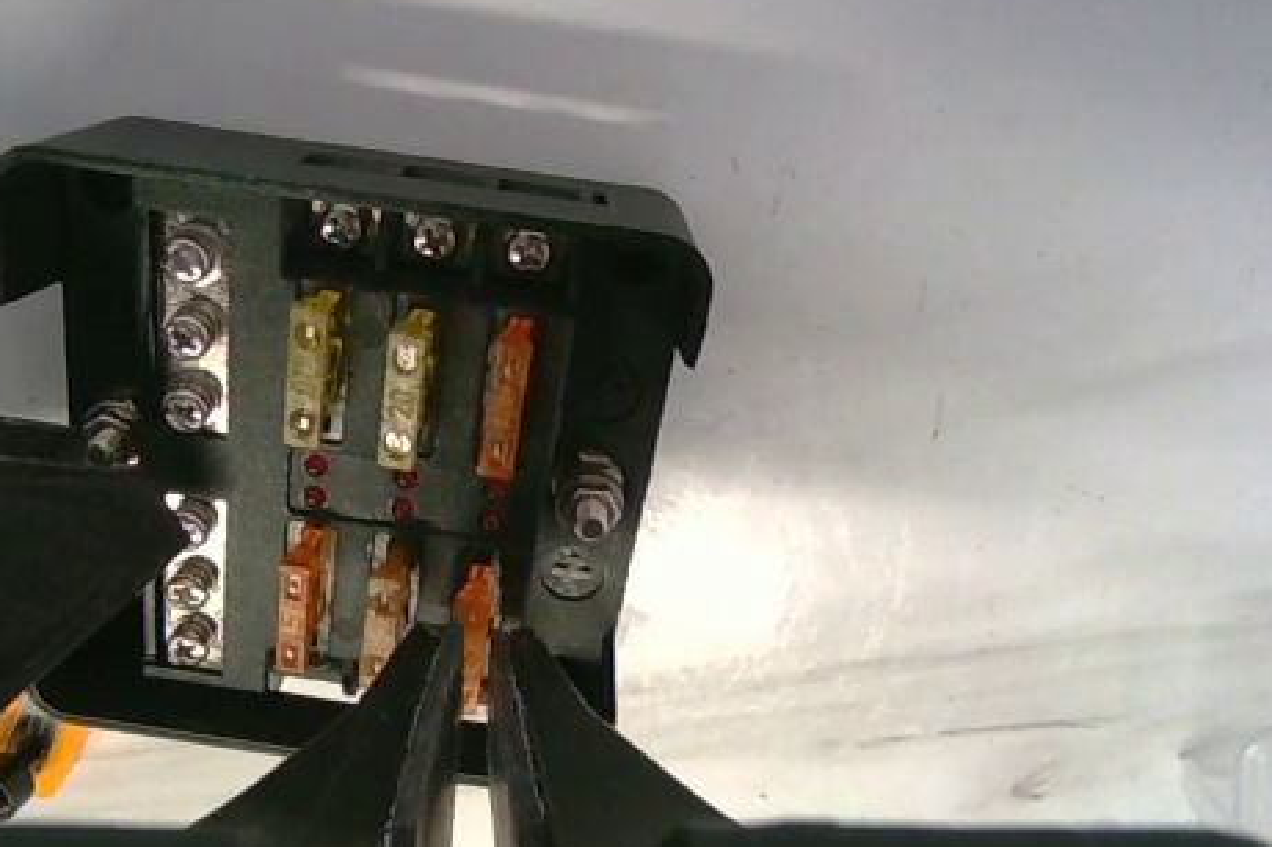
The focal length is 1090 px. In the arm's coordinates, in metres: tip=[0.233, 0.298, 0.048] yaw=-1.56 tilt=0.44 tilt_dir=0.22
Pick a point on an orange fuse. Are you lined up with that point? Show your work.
Orange fuse: at (478, 600)
Spot straight below the gripper: (459, 619)
Error right in the picture ≈ 0.003 m
Error up in the picture ≈ 0.003 m
Picture right, in the arm's axes = (cos(yaw), sin(yaw)) = (cos(-1.56), sin(-1.56)) = (0.011, -1.000)
Picture up, in the arm's axes = (-sin(yaw), cos(yaw)) = (1.000, 0.011)
Move = error right · picture right + error up · picture up = 0.003 · (0.011, -1.000) + 0.003 · (1.000, 0.011) = (0.003, -0.003) m
Goal = tip + move = (0.233, 0.298) + (0.003, -0.003) = (0.236, 0.295) m
Distance to move = √(0.003² + (-0.003)²) = 0.004 m
Lined up (within 0.02 m)? 0.004 < 0.02, so yes
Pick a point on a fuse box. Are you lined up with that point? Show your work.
Fuse box: at (349, 442)
Spot straight below the gripper: (459, 619)
Error right in the picture ≈ -0.015 m
Error up in the picture ≈ 0.026 m
Picture right, in the arm's axes = (cos(yaw), sin(yaw)) = (cos(-1.56), sin(-1.56)) = (0.011, -1.000)
Picture up, in the arm's axes = (-sin(yaw), cos(yaw)) = (1.000, 0.011)
Move = error right · picture right + error up · picture up = -0.015 · (0.011, -1.000) + 0.026 · (1.000, 0.011) = (0.026, 0.015) m
Goal = tip + move = (0.233, 0.298) + (0.026, 0.015) = (0.259, 0.313) m
Distance to move = √(0.026² + 0.015²) = 0.030 m
Lined up (within 0.02 m)? 0.030 ≥ 0.02, so no
